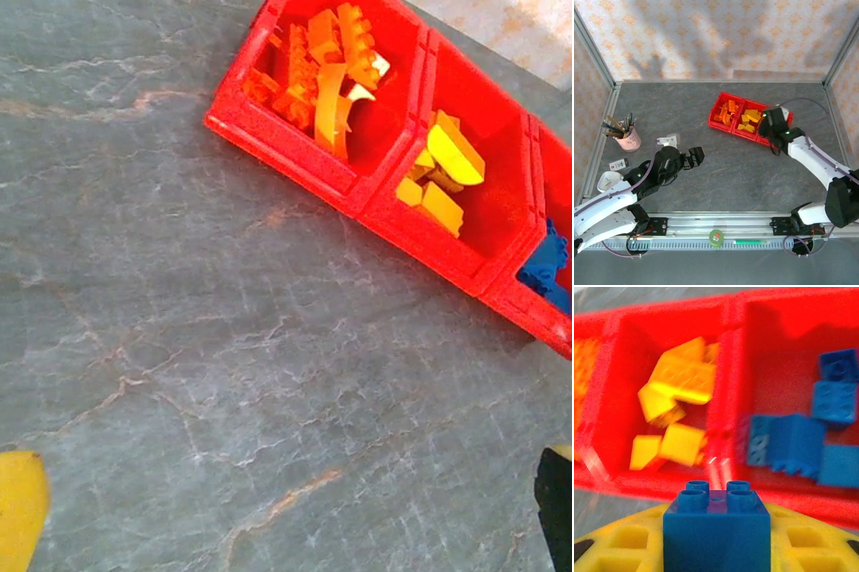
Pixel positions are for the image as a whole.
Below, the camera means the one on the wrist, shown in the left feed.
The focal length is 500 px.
Input: From the hand camera, give the containers at x=288, y=162's vertical offset from the gripper centerline. Use cm.
Output: 0.5 up
Input: With a tolerance of 4 centimetres, is the gripper pointed at the sorted legos at x=320, y=71?
Output: nope
Input: Can you tell how far the containers at x=288, y=162 is from the camera? Use cm.
Output: 32.3
Input: Tell me the along-axis distance from the gripper's tips to the sorted legos at x=320, y=71. Use cm.
Output: 31.2
